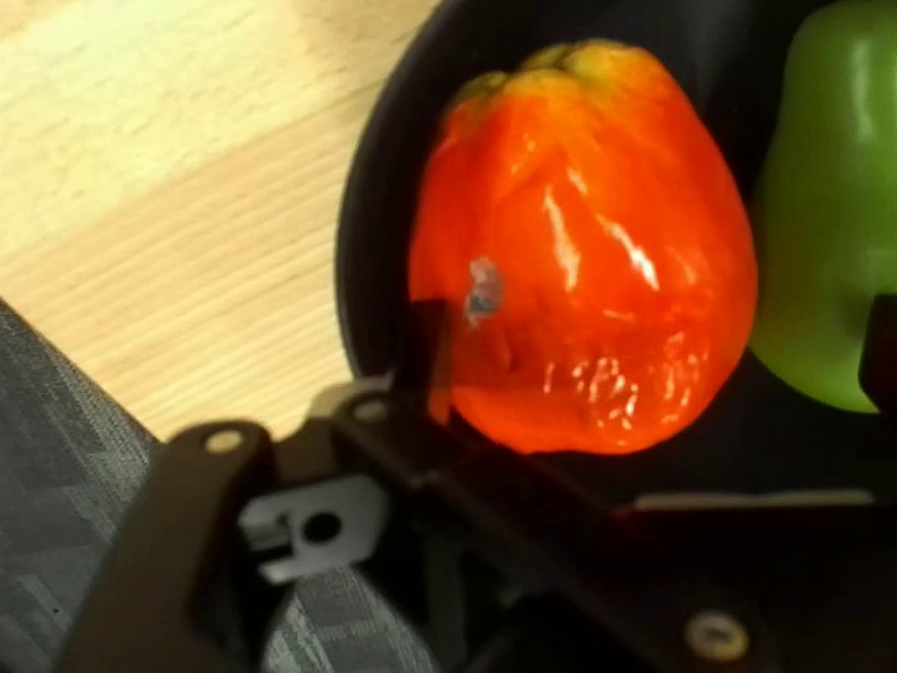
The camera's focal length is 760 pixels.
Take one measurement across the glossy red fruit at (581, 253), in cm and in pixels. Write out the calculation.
Real span ≈ 6.4 cm
Edge pixels: (448, 305), (737, 193)
Span in the image = √((737 - 448)² + (305 - 193)²) = 310 px
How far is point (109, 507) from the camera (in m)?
1.411
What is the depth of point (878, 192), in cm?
16.5
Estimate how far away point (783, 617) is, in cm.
7.9
